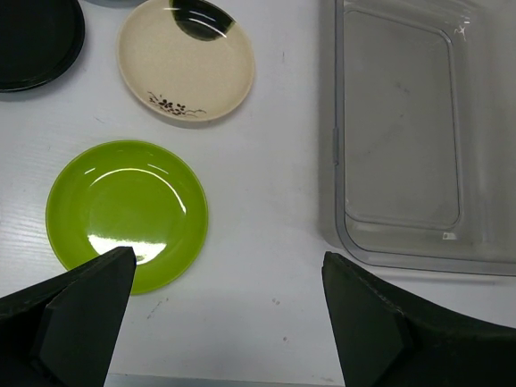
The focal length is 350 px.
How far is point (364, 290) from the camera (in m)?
0.098
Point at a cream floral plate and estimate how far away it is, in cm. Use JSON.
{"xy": [185, 55], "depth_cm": 39.3}
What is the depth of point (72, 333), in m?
0.098
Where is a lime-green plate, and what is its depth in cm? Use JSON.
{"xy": [126, 192], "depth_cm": 35.3}
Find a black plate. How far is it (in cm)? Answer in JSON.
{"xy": [14, 45], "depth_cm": 34.4}
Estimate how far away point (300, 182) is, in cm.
40.9
